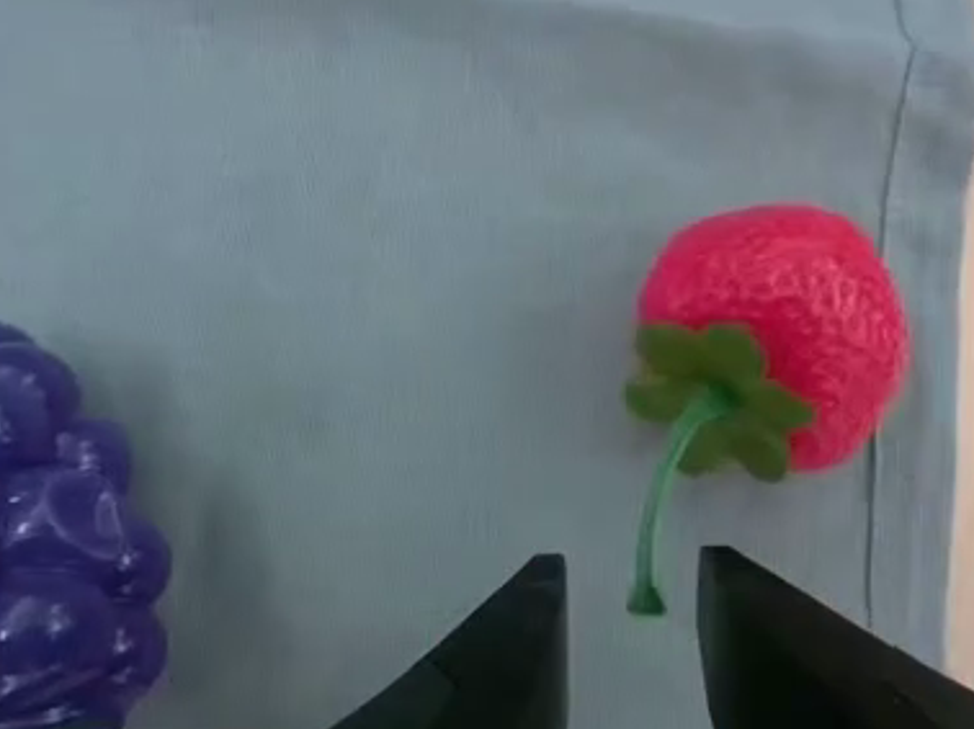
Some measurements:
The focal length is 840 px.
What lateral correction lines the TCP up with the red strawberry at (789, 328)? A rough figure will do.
Right by 2 cm
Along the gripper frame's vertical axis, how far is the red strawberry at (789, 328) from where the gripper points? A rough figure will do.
Up by 3 cm
